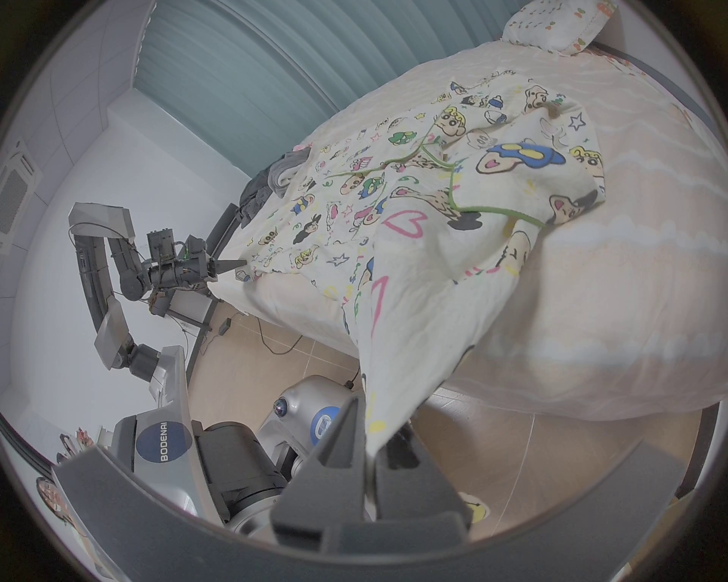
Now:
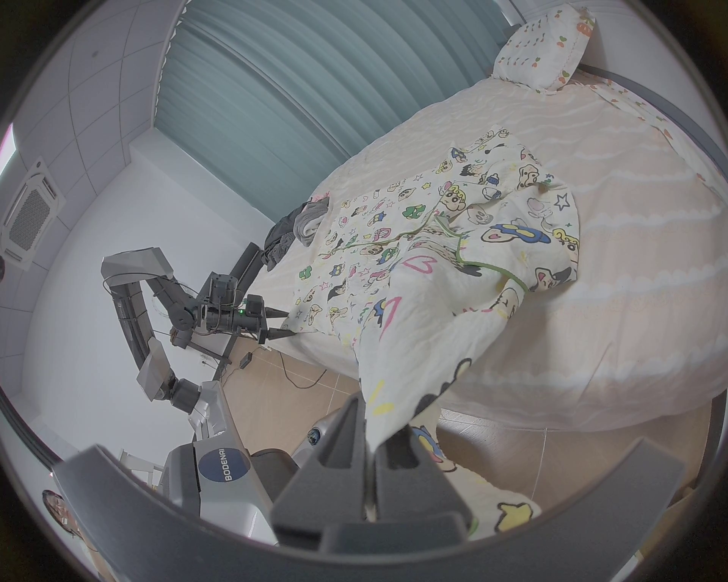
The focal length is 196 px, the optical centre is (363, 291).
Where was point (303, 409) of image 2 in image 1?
[279, 376]
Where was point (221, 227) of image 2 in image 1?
[200, 187]
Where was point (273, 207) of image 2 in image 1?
[253, 163]
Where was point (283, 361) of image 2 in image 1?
[260, 326]
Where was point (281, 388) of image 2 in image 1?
[257, 354]
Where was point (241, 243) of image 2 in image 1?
[222, 205]
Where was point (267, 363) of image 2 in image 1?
[246, 329]
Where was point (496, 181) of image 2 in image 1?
[500, 104]
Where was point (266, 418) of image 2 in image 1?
[243, 385]
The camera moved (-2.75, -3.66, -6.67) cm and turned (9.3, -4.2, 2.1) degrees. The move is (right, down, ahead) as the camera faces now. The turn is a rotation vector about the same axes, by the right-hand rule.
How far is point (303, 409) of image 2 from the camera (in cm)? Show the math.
In image 1: (279, 376)
Lens distortion: too large to triangulate
Estimated depth ≈ 90.2 cm
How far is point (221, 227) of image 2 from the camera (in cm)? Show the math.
In image 1: (200, 187)
Lens distortion: too large to triangulate
Estimated depth ≈ 219.7 cm
